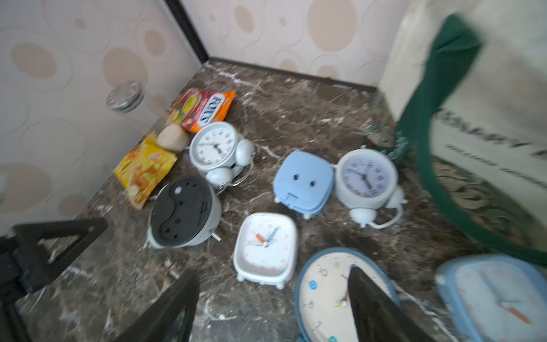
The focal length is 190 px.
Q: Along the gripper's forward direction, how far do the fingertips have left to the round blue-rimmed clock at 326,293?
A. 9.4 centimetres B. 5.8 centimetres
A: A
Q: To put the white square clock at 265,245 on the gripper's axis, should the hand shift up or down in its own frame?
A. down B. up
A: A
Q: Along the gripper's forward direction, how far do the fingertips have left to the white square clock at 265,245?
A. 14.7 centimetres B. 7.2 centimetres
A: A
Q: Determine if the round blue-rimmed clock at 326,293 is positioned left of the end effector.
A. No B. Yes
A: A
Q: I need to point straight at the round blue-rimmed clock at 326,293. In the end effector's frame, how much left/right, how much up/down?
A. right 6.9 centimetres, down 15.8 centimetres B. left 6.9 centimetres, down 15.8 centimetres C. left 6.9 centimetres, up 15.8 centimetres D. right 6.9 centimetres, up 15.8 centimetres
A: A
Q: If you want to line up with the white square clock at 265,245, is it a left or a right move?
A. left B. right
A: A
